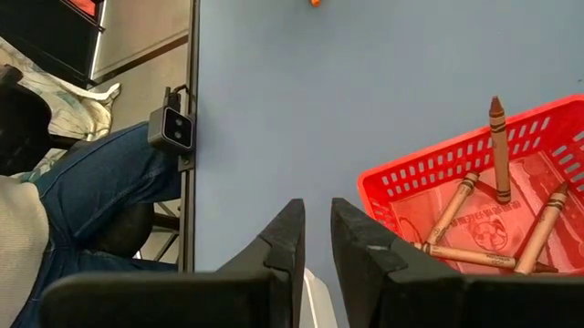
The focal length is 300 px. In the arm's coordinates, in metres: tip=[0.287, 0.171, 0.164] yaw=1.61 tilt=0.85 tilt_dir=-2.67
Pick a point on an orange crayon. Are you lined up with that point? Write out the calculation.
Orange crayon: at (467, 185)
Going straight down, the gripper lands at: (388, 252)
Offset right in the picture: about 0.067 m
Offset up in the picture: about 0.047 m
Picture right, in the arm's axes = (cos(yaw), sin(yaw)) = (cos(1.61), sin(1.61)) = (-0.039, 0.999)
Picture up, in the arm's axes = (-sin(yaw), cos(yaw)) = (-0.999, -0.039)
Move = offset right * picture right + offset up * picture up = 0.067 * (-0.039, 0.999) + 0.047 * (-0.999, -0.039) = (-0.050, 0.065) m
Target = tip + move = (0.287, 0.171) + (-0.050, 0.065) = (0.237, 0.236) m
Distance to move = sqrt((-0.050)^2 + 0.065^2) = 0.082 m
Lined up (within 0.02 m)? 0.082 >= 0.02, so no
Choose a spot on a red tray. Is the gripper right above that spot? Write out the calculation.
Red tray: at (408, 187)
Going straight down, the gripper lands at: (388, 252)
Offset right in the picture: about 0.024 m
Offset up in the picture: about 0.050 m
Picture right, in the arm's axes = (cos(yaw), sin(yaw)) = (cos(1.61), sin(1.61)) = (-0.039, 0.999)
Picture up, in the arm's axes = (-sin(yaw), cos(yaw)) = (-0.999, -0.039)
Move = offset right * picture right + offset up * picture up = 0.024 * (-0.039, 0.999) + 0.050 * (-0.999, -0.039) = (-0.051, 0.022) m
Target = tip + move = (0.287, 0.171) + (-0.051, 0.022) = (0.236, 0.193) m
Distance to move = sqrt((-0.051)^2 + 0.022^2) = 0.056 m
Lined up (within 0.02 m)? 0.056 >= 0.02, so no
